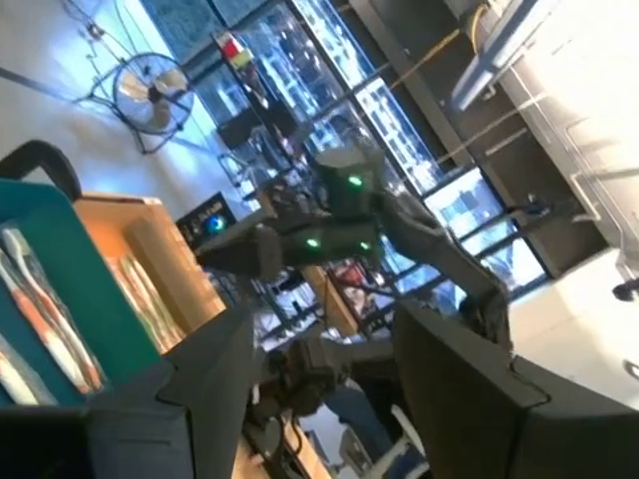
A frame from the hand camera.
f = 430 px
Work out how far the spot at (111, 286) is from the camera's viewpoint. Around 43.6cm
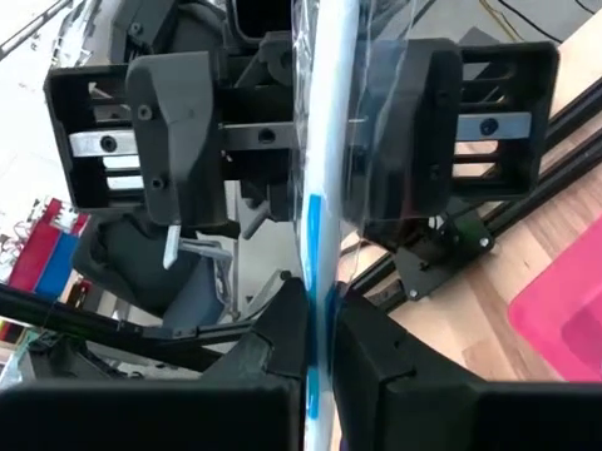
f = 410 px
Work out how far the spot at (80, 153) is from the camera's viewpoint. Around 15.4cm
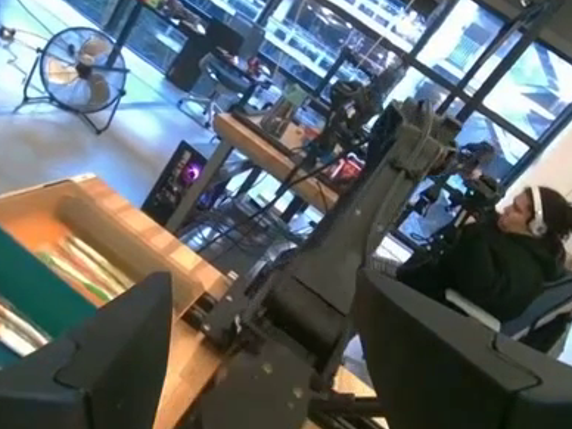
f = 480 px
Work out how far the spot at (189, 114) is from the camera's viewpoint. Around 440.9cm
